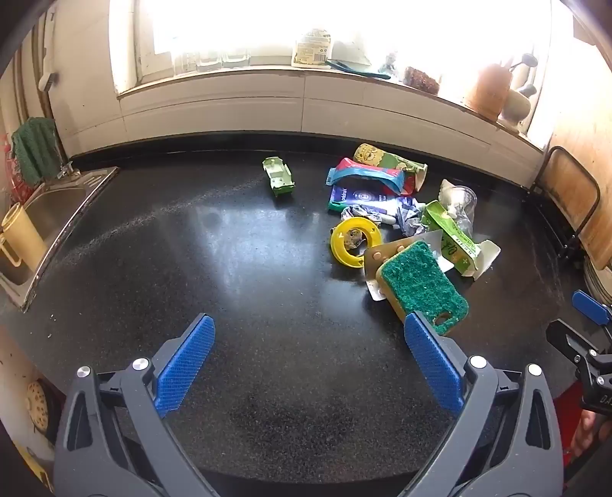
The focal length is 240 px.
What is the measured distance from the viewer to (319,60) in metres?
0.341

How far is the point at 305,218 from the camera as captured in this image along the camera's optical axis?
32.0 cm

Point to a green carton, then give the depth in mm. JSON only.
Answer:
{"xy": [457, 237], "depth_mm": 263}

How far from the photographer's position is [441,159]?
433 millimetres

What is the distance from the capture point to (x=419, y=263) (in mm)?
217

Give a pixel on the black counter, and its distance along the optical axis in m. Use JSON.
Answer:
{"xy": [237, 275], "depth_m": 0.250}

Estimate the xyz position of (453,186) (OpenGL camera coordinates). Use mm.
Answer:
(268, 112, -357)

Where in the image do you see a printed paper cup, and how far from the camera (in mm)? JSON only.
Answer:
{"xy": [390, 159], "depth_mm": 375}

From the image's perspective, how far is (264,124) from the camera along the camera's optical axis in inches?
16.62

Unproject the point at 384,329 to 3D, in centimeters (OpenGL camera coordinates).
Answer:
(7.9, -8.3, -22.0)

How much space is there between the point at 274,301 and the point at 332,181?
0.227 meters

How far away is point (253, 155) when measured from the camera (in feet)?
1.423

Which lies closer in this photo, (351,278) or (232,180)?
(351,278)

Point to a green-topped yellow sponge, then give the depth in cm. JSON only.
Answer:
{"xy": [421, 291], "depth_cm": 20.8}

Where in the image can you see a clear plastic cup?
(461,208)

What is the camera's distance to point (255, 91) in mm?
369

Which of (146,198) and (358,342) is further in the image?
(146,198)

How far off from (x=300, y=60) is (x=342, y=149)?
0.204 m

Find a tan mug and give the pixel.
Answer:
(21, 237)

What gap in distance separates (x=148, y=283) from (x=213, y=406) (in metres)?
0.159

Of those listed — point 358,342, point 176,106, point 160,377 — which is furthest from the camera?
point 176,106

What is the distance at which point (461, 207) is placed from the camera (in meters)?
0.311

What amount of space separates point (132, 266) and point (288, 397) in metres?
0.244
